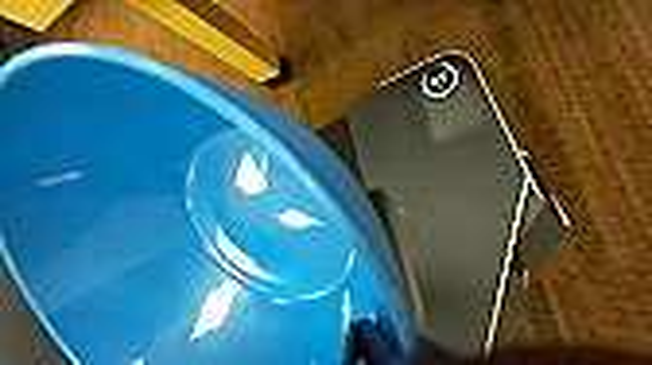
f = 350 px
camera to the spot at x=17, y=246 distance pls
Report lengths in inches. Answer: approximately 6.2 in
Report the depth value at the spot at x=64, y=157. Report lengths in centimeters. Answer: approximately 15.4 cm
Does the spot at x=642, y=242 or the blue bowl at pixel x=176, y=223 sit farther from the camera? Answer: the spot at x=642, y=242
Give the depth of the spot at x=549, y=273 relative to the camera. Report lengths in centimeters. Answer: approximately 67.8 cm
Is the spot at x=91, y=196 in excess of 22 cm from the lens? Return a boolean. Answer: false
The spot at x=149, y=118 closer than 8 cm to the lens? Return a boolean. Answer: false
